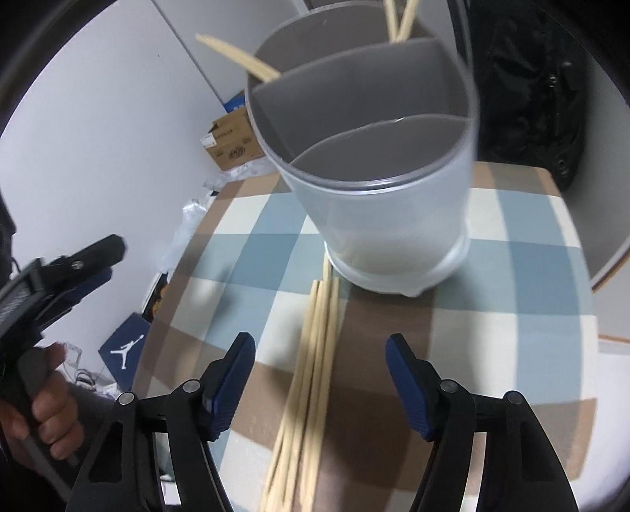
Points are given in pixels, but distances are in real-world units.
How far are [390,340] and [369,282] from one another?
0.061 metres

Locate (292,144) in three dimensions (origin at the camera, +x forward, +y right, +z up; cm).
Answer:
(12.2, -1.6, 7.3)

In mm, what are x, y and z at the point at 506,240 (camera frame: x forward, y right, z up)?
(156, 153, 28)

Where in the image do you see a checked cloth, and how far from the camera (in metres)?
(491, 275), 0.148 metres

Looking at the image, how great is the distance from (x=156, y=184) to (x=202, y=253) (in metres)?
0.838

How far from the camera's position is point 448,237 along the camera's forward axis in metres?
0.127

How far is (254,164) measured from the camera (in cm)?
96.6

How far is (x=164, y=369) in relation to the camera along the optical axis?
203 mm

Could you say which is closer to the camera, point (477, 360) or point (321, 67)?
point (321, 67)

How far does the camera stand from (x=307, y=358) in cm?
16.4

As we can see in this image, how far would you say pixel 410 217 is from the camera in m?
0.102

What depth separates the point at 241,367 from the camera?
0.304 feet

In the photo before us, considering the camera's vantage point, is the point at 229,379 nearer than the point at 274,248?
Yes

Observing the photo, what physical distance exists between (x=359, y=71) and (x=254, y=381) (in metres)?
0.218

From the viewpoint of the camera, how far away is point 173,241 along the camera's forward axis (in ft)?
2.877

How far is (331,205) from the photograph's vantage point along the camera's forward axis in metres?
0.103

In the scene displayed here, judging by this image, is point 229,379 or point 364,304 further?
point 364,304

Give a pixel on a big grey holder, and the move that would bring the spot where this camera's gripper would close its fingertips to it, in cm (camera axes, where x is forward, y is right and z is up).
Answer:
[377, 205], offset (-3.4, 2.2, 6.5)

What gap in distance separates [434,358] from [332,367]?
68 mm
